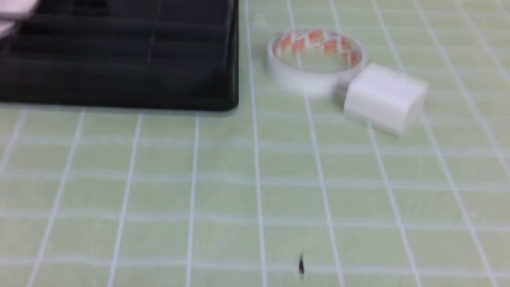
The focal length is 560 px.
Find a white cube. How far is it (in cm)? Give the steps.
Position in the image: (384, 96)
Edge pixels: (349, 85), (420, 112)
Span in pixels = √((420 - 349)² + (112 - 85)²) = 76 px
True span ≈ 6.4 cm
Distance from the camera = focal length · true span / span in pixels = 560 · 6.4 / 76 = 47.2 cm
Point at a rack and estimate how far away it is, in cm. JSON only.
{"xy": [132, 27], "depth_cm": 51.3}
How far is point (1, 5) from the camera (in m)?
0.492
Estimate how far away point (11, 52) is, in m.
0.473
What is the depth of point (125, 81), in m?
0.461
